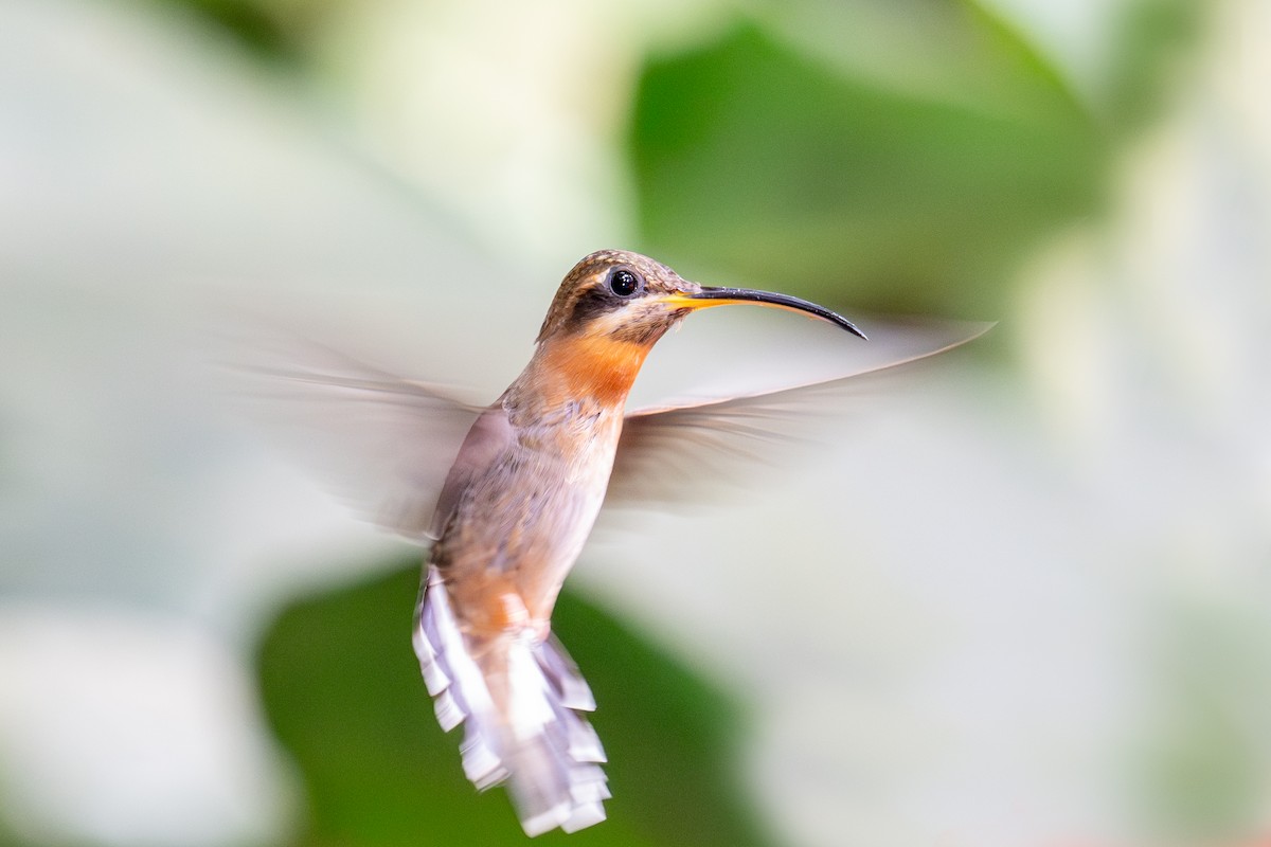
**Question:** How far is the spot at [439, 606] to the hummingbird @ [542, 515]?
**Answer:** 2.0 cm

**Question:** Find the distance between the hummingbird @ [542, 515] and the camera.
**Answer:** 27.6 cm

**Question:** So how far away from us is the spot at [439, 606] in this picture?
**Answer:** 27.5 cm

